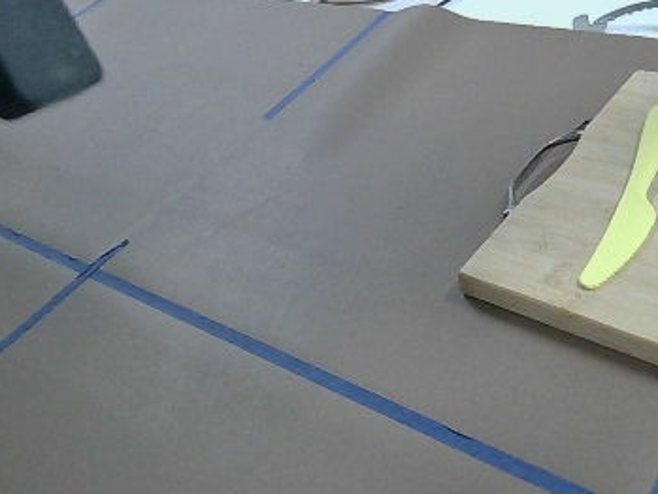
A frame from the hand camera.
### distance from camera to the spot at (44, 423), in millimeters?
About 525 mm.

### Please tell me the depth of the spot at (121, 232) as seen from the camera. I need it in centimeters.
About 65.9 cm from the camera.

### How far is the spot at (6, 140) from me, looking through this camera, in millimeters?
That's 820 mm.

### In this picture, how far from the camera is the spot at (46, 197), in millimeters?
725 mm from the camera.

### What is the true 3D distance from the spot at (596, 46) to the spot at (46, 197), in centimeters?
Roughly 47.1 cm.

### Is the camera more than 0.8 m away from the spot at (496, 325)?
no

